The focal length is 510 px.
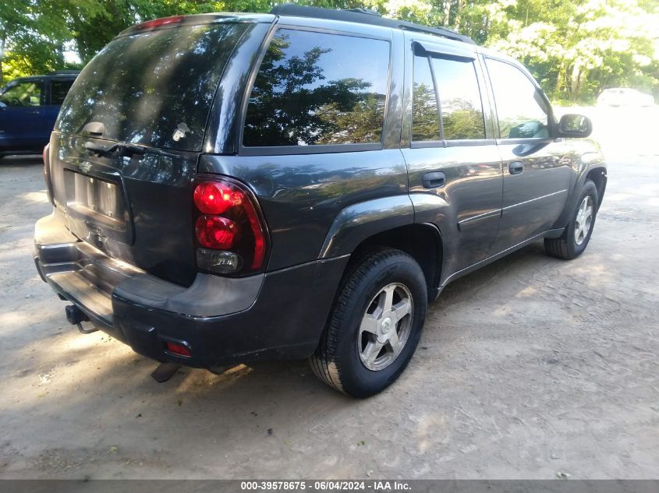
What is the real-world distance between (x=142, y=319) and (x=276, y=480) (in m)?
0.92

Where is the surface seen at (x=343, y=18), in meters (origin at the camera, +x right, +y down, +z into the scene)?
(0.08, -1.22, 2.75)

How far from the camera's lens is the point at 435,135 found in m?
3.07

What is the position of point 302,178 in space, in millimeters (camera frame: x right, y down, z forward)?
(-116, -296, 2242)

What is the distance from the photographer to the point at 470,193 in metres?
3.26

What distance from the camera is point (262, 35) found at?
7.33 feet

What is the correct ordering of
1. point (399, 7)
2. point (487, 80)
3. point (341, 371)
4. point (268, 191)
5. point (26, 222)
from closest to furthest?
point (268, 191), point (341, 371), point (487, 80), point (26, 222), point (399, 7)

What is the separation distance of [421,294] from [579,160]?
2596 millimetres

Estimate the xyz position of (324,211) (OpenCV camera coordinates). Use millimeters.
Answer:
(-25, -158, 2316)

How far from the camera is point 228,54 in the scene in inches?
86.6

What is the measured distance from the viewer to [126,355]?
3.27 metres

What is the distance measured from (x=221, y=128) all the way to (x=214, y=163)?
0.50ft

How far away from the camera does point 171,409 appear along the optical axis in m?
2.77

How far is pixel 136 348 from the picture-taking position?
224 cm

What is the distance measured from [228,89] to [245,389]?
1.69 m

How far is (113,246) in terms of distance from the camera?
2547mm

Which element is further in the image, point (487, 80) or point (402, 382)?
point (487, 80)

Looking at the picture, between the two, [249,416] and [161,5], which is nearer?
[249,416]

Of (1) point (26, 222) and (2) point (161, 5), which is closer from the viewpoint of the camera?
(1) point (26, 222)

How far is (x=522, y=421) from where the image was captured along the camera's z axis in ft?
8.76

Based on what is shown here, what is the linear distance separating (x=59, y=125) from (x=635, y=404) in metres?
3.65

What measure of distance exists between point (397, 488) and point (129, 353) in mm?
1940

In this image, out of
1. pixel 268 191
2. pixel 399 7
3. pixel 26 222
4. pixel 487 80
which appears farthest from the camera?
pixel 399 7
